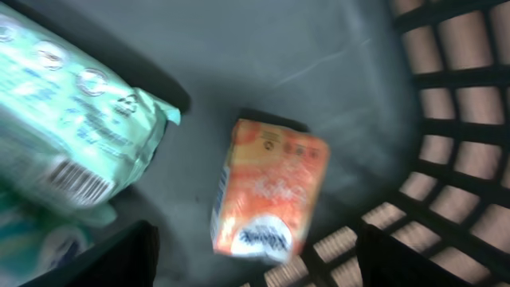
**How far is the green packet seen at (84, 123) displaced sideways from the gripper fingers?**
In the left-right direction, the green packet seen at (84, 123) is displaced from the claw by 7.9cm left.

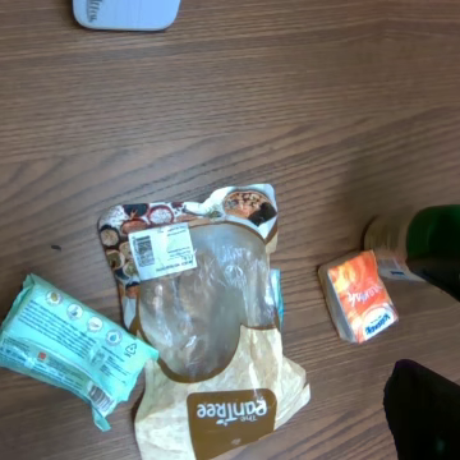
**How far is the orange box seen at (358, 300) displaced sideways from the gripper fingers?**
In the left-right direction, the orange box seen at (358, 300) is displaced from the claw by 15.9cm right.

